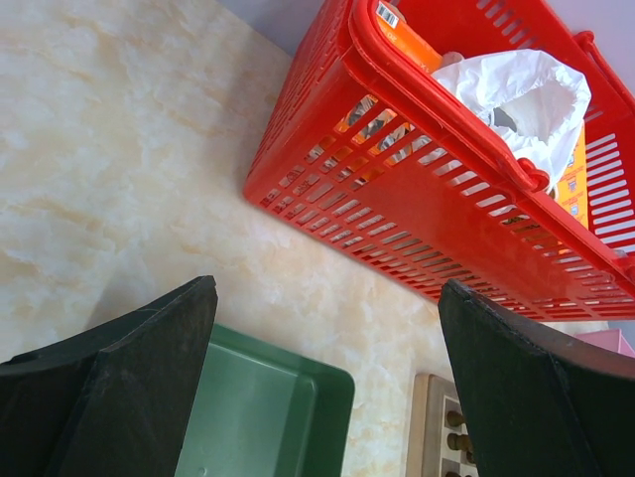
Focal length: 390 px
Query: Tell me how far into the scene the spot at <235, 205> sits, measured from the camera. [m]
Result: 0.394 metres
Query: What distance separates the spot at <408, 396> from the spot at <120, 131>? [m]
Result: 0.407 metres
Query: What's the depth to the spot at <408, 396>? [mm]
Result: 444 millimetres
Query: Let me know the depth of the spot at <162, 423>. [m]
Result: 0.104 metres
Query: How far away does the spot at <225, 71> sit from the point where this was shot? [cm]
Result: 44.1 centimetres
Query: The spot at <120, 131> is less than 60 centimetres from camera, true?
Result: yep
